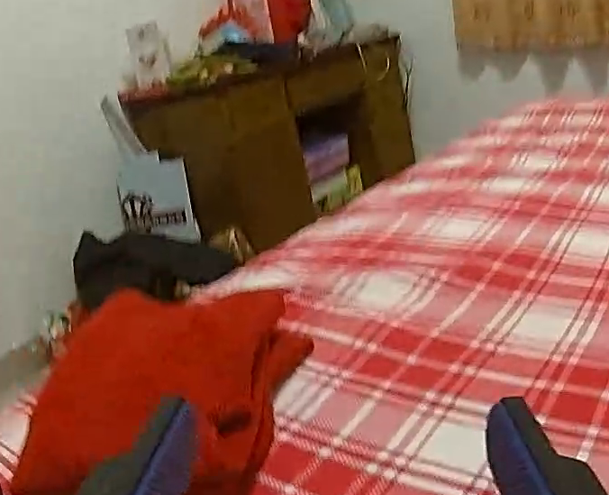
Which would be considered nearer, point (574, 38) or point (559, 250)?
point (559, 250)

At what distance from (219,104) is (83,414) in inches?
57.49

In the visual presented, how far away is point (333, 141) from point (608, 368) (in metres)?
1.882

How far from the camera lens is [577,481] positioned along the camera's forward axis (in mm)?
82

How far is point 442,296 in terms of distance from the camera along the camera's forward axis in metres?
0.502

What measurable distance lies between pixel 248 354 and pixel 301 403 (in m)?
0.054

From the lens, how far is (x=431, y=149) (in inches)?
98.18

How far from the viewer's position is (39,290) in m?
1.803

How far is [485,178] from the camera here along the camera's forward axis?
0.781 metres

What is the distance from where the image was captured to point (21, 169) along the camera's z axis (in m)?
1.718

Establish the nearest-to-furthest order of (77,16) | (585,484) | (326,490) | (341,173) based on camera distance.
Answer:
(585,484), (326,490), (77,16), (341,173)

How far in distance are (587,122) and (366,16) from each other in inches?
65.93

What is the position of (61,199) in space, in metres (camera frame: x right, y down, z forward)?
(-0.868, -0.172, 1.843)

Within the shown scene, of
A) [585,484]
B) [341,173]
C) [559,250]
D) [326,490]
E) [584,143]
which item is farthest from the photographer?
[341,173]

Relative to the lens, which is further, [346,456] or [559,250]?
[559,250]

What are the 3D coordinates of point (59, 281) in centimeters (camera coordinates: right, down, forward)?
(-88.5, 11.9, 186.4)

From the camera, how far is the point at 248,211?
1.809m

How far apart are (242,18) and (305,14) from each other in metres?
0.292

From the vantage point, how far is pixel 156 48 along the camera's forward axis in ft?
6.083

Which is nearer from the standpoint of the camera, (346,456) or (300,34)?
(346,456)

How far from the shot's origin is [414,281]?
534 millimetres

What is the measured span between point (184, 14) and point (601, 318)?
7.033 feet

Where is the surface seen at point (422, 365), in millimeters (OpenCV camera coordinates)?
(91, 91, 416)
